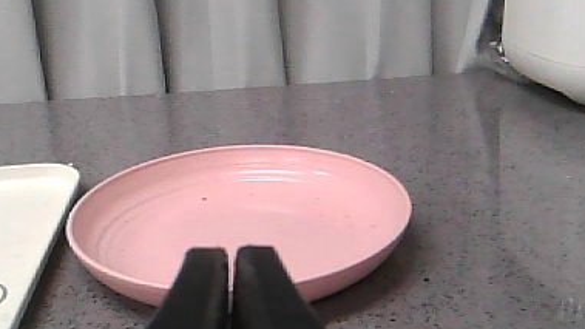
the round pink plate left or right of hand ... right
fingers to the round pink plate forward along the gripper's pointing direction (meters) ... 0.322
